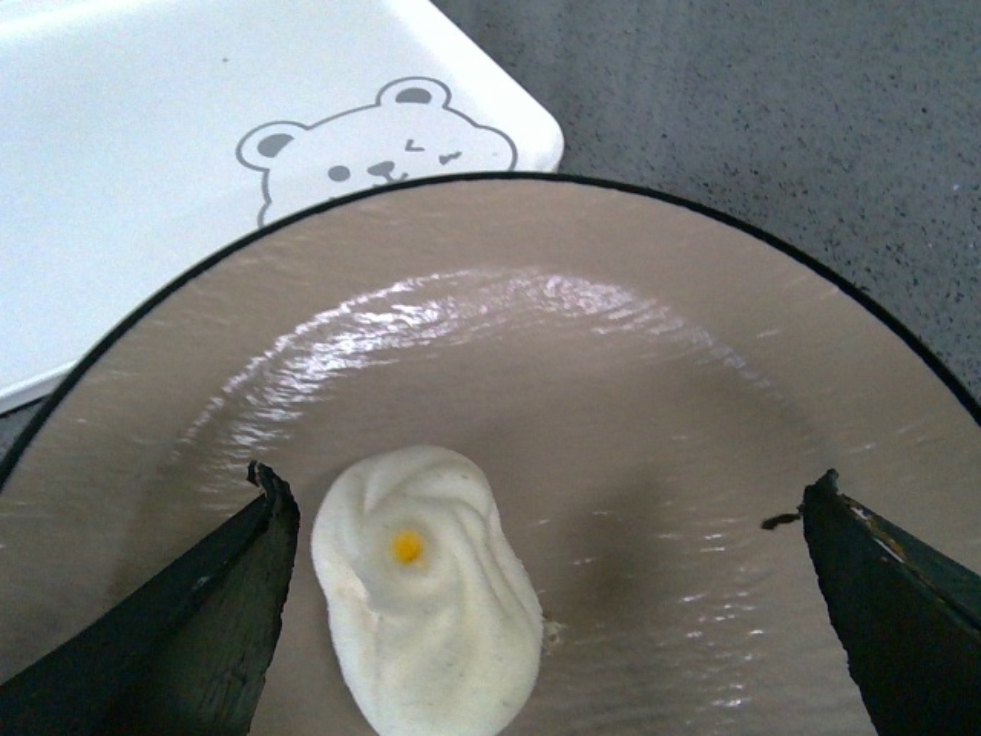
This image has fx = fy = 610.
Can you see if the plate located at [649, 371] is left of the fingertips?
no
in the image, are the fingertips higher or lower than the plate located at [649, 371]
lower
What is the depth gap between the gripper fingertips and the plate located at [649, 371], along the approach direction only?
6.8 cm
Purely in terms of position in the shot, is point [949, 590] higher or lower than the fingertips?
lower
